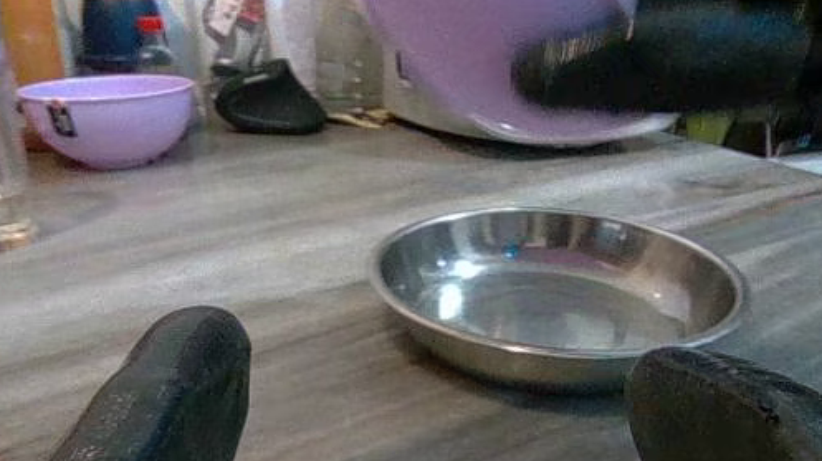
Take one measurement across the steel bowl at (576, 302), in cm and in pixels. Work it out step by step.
Physical size ≈ 14.2 cm
Endpoints: (371, 277), (736, 322)
Size in the image = √((736 − 371)² + (322 − 277)²) = 368 px
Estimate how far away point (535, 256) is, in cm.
33.8
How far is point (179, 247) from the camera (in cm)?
39.6
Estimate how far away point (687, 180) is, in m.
0.531
